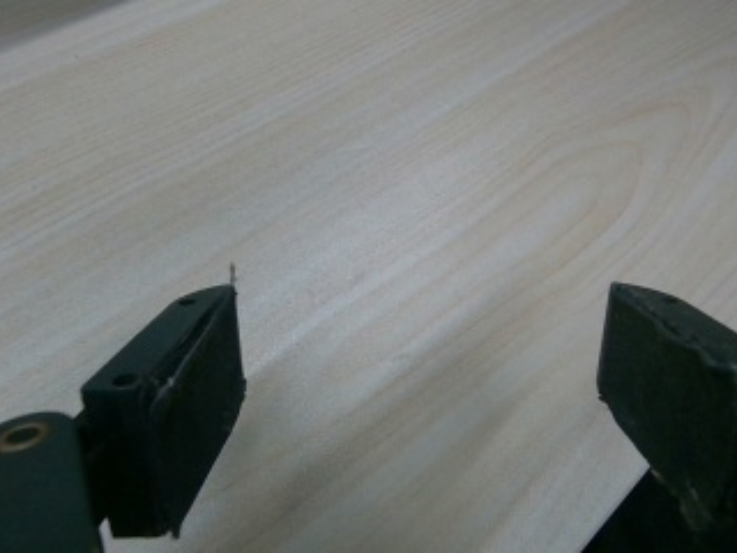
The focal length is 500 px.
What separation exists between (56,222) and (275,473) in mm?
85

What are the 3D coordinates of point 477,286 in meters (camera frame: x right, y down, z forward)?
(0.030, 0.003, 0.134)

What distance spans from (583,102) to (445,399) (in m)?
0.116

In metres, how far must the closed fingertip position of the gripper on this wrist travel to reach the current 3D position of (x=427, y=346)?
0.016

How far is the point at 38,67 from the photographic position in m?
0.151

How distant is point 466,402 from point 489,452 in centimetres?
1.3

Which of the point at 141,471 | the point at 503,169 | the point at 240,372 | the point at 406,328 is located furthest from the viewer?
the point at 503,169

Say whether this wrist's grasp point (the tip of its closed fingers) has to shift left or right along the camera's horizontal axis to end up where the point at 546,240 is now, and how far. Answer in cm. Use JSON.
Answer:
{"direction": "right", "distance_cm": 3.9}

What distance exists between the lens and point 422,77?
166mm

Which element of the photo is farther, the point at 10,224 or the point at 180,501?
the point at 10,224

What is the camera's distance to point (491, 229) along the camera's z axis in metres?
0.143

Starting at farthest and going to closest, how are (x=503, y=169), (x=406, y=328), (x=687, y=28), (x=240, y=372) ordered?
(x=687, y=28) > (x=503, y=169) > (x=406, y=328) > (x=240, y=372)

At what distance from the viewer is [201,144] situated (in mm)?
145

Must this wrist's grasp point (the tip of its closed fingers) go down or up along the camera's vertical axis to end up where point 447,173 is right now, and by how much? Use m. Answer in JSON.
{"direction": "up", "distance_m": 0.038}

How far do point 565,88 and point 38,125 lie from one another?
16.5cm

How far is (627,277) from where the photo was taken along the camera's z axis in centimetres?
14.0

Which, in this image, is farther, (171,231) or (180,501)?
(171,231)

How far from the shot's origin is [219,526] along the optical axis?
10.4cm

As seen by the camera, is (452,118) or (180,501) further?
(452,118)

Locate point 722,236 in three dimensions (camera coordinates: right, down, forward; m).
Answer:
(0.109, -0.012, 0.150)

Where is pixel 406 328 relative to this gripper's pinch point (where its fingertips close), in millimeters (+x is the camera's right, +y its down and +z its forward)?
(-3, 6, 14)

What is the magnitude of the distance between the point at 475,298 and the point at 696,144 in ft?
0.339

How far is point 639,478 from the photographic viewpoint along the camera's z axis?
0.116m

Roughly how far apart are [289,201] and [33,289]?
66 millimetres

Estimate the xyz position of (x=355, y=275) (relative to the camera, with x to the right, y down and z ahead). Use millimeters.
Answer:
(-3, 0, 132)

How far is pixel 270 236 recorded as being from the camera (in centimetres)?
13.5

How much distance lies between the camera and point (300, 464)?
0.111m
